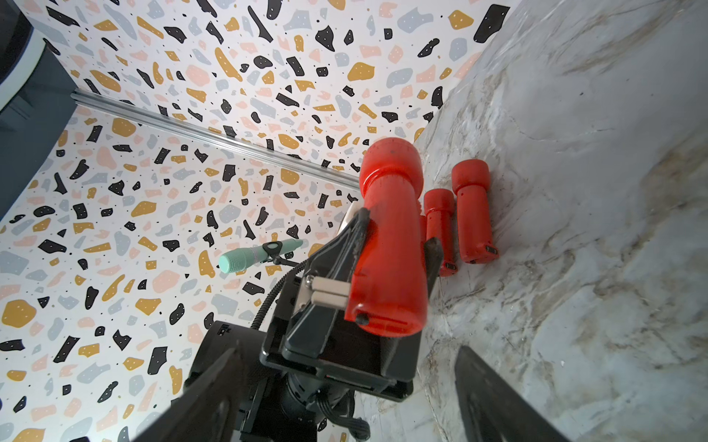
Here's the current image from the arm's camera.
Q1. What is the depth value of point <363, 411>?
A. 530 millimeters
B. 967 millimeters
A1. A

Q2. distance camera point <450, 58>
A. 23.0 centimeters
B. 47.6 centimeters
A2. B

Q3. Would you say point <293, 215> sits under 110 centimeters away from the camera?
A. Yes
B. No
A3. A

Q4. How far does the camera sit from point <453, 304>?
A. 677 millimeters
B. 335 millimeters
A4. B

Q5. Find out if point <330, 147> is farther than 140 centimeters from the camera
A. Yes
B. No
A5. B

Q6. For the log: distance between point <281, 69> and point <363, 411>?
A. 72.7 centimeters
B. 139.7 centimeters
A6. A

